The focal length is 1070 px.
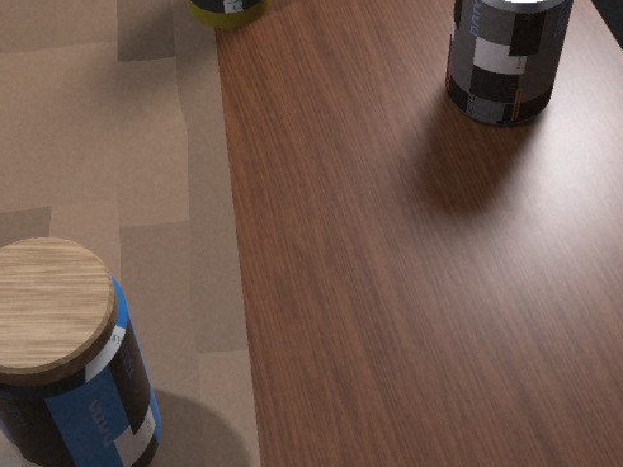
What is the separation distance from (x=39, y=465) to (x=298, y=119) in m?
0.307

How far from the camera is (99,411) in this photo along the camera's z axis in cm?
50.4

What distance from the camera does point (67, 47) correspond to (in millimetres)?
781

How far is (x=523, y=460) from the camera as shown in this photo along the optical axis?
1.925 ft

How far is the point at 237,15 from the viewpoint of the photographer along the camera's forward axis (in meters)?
0.781

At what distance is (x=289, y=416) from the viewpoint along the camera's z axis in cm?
60.5

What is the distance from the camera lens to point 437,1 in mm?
802

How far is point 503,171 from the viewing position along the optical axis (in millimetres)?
705

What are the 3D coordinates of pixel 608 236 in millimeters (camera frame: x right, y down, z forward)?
(187, 2, 673)

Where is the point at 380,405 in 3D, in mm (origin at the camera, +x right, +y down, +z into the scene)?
(39, 98, 608)

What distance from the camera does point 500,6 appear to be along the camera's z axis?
25.32 inches

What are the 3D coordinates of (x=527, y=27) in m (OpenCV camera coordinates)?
(0.132, -0.126, 0.651)

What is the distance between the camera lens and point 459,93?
28.38 inches
